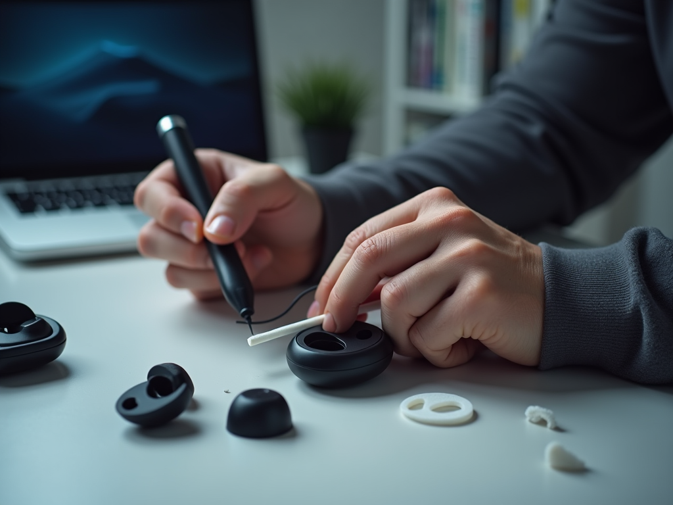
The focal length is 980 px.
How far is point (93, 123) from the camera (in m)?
0.898
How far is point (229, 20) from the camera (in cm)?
95.9
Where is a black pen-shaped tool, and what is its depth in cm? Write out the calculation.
Pixel: (203, 202)
Endpoints: (167, 117), (252, 333)
Span in the image = √((252 − 167)² + (333 − 117)²) = 232 px
True span ≈ 15.3 cm
Distance = focal length × true span ÷ span in the image = 980 × 15.3 ÷ 232 = 64.6 cm
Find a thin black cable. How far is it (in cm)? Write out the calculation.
Pixel: (283, 312)
Endpoints: (236, 324), (317, 288)
Span in the image = √((317 − 236)² + (324 − 288)²) = 89 px
True span ≈ 5.4 cm
Distance = focal length × true span ÷ span in the image = 980 × 5.4 ÷ 89 = 59.5 cm
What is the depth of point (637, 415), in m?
0.487
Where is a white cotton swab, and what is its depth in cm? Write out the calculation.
Pixel: (304, 325)
Endpoints: (248, 341), (380, 304)
Span in the image = √((380 − 248)² + (341 − 304)²) = 137 px
True span ≈ 7.5 cm
Distance = focal length × true span ÷ span in the image = 980 × 7.5 ÷ 137 = 53.6 cm
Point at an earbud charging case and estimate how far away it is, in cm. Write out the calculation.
Pixel: (339, 355)
Endpoints: (288, 360), (392, 349)
Span in the image = √((392 − 288)² + (360 − 349)²) = 105 px
True span ≈ 5.4 cm
Distance = focal length × true span ÷ span in the image = 980 × 5.4 ÷ 105 = 50.4 cm
